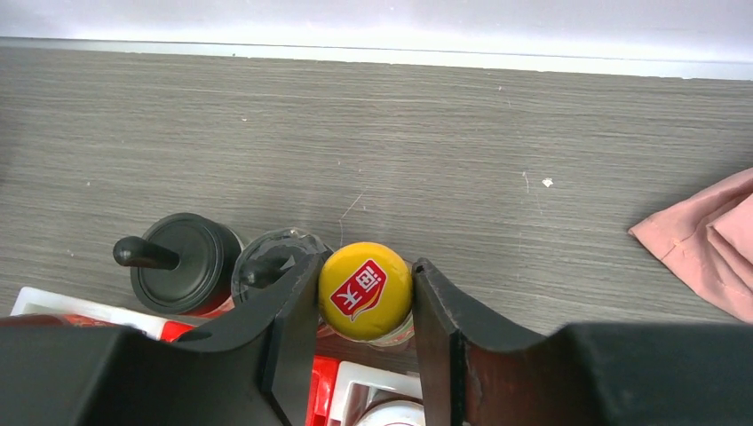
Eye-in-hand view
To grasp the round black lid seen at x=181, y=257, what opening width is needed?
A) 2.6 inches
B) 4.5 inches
A

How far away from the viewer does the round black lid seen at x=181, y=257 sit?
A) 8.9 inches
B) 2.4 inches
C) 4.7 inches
A

